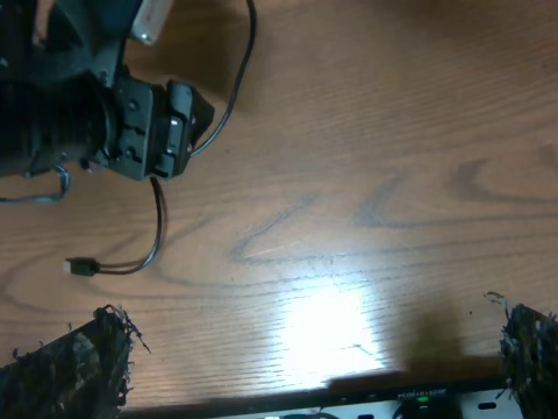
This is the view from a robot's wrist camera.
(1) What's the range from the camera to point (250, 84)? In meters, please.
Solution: Its depth is about 0.378 m.
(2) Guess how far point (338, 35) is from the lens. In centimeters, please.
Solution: 35.3 cm, roughly.
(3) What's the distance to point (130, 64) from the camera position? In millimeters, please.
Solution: Close to 407 mm.
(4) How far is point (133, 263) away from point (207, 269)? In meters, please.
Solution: My estimate is 0.088 m.
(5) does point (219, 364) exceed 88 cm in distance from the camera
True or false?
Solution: false
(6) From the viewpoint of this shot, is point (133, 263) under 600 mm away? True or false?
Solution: true
